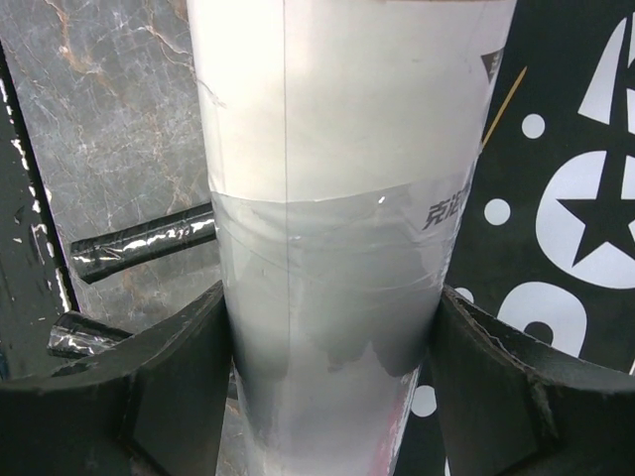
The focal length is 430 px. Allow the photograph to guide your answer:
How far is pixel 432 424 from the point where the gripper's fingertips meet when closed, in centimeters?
18.8

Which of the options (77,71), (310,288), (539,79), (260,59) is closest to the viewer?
(260,59)

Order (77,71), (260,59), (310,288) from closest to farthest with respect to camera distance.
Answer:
(260,59)
(310,288)
(77,71)

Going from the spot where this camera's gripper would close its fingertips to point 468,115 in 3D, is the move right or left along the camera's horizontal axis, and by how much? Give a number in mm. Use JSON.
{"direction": "right", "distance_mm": 24}

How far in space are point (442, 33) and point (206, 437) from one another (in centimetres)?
10.3

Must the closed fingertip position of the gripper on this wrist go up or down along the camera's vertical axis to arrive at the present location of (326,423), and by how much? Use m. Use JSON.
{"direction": "down", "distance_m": 0.035}

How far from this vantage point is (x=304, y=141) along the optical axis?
7.6cm

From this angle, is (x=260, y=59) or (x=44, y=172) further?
(x=44, y=172)

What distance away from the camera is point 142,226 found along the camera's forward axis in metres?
0.29

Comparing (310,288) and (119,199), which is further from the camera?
(119,199)

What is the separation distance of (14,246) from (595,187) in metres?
0.43

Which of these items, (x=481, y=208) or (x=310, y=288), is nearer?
(x=310, y=288)

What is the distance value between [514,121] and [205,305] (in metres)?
0.25

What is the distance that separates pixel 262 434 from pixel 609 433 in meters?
0.11

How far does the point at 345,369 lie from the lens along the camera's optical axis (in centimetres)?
10.8

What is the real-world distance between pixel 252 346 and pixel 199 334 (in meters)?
0.02

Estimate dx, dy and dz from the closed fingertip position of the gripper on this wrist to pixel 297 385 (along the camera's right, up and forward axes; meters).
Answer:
(-0.011, -0.021, -0.037)

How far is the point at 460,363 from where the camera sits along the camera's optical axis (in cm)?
10.1

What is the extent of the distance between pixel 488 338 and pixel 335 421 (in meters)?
0.05

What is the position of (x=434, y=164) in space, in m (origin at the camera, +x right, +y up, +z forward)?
(0.023, 0.014, 0.082)

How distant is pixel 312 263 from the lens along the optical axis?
90 mm

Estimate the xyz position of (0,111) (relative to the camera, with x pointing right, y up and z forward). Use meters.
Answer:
(-0.237, 0.095, 0.330)

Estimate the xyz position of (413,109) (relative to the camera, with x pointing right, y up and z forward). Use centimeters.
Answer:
(1.7, 2.2, 7.4)

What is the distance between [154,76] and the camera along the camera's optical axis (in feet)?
1.08

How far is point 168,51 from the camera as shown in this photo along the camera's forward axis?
1.074 feet

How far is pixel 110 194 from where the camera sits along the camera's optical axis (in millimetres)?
332

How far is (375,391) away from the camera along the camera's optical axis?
0.383 ft
